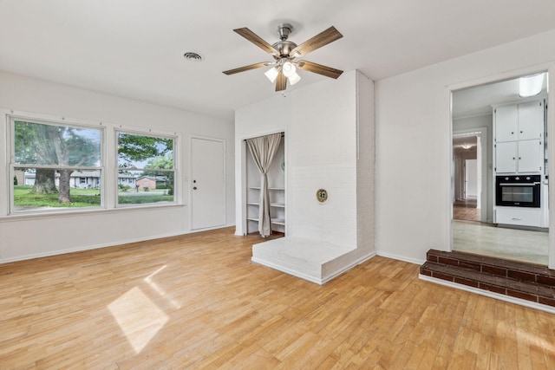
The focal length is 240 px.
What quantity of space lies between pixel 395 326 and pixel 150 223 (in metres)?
4.43

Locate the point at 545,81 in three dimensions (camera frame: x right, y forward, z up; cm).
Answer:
(435, 393, 167)

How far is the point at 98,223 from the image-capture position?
412 cm

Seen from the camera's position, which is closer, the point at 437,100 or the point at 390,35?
the point at 390,35

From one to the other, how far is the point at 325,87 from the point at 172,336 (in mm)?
3485

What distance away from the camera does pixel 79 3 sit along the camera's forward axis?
6.64 ft

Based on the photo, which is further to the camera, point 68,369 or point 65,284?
point 65,284

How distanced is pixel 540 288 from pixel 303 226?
2643 millimetres

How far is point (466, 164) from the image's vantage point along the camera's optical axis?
36.9 feet

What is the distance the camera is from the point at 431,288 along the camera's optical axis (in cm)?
255

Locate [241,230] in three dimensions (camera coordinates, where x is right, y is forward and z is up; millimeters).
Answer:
(-745, 5020, -951)

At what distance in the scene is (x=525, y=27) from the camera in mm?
2383

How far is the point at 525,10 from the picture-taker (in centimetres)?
215

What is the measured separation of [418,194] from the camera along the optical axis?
10.9 ft

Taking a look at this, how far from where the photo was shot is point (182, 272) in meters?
3.01

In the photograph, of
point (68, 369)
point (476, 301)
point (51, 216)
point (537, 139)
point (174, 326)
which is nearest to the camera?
point (68, 369)

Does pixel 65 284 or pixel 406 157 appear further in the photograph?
pixel 406 157

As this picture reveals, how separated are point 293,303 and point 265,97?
3.45 meters

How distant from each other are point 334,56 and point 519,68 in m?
1.98

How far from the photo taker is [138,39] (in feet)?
8.37

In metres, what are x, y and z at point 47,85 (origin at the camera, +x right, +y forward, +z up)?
(-3.48, 3.67, 1.51)

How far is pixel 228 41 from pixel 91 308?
9.57 ft

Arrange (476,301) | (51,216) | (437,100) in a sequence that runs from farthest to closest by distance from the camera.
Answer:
(51,216), (437,100), (476,301)
